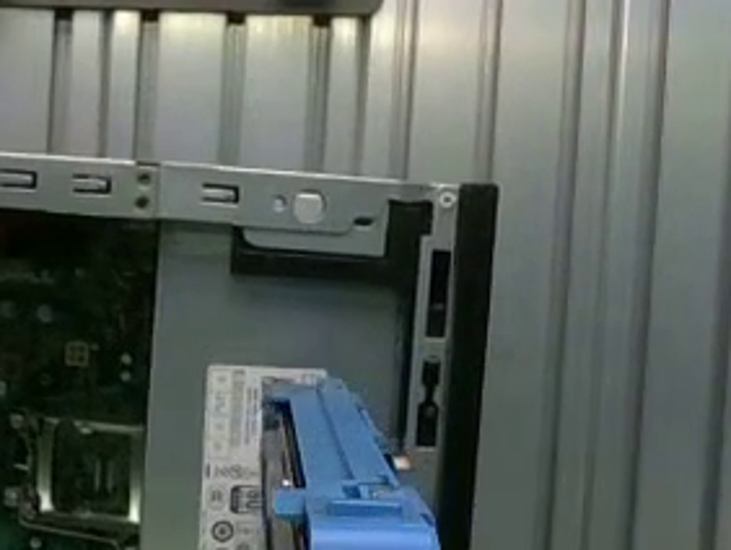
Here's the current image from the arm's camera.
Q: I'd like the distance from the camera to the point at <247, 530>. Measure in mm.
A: 320 millimeters.
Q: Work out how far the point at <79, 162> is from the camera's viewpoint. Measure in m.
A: 0.295 meters.
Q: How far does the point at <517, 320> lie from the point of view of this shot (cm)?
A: 48.9 centimeters.
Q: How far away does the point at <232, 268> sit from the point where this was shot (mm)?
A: 315 millimeters.
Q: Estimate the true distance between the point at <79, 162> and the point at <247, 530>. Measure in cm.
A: 12.5 centimeters.
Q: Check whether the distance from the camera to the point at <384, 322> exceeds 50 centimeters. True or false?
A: False.
